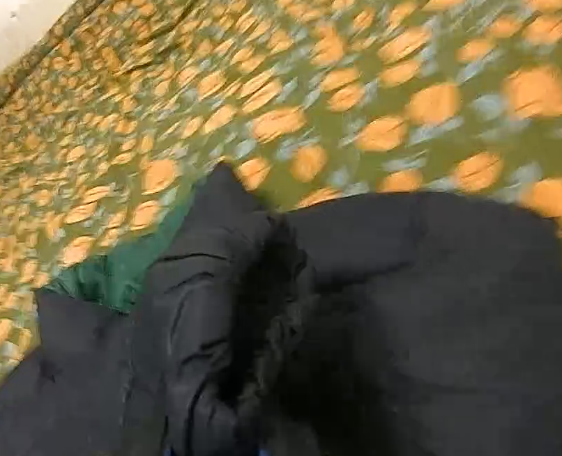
Point (323, 30) is how far from the camera?
0.465 metres
How far does the camera sit from point (344, 217)?
0.226 metres
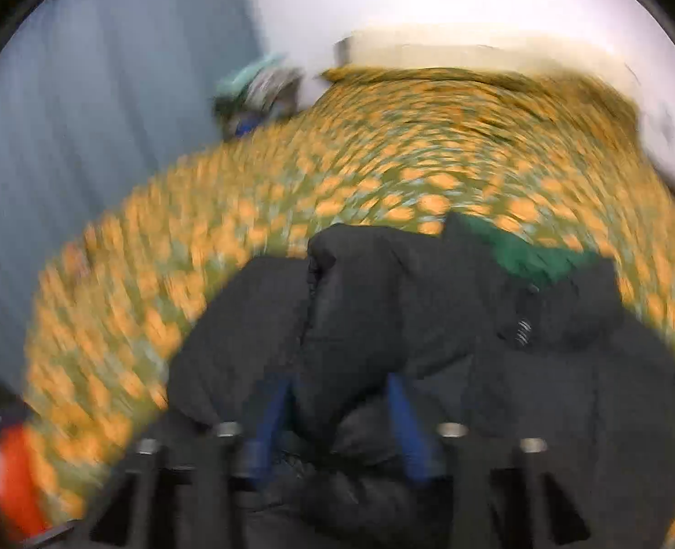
Point (484, 218) is how far from the camera?
0.347 metres
How far does the camera sit from point (456, 239)?
0.243 metres
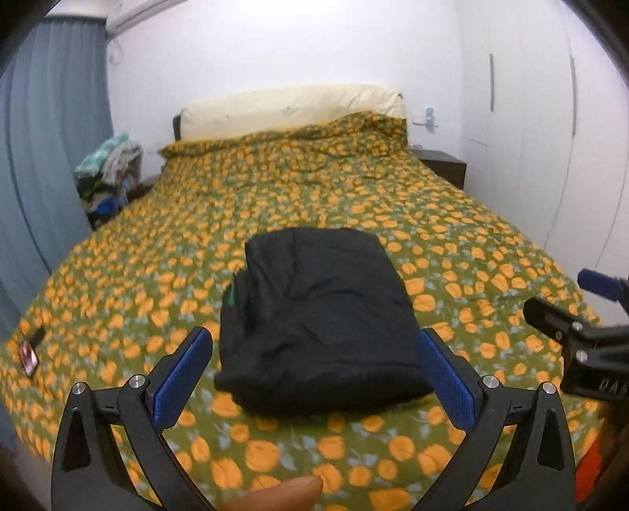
Point (185, 196) is how far from the camera?
1.054 metres
How far does the camera sit from point (417, 429)?
0.252 metres
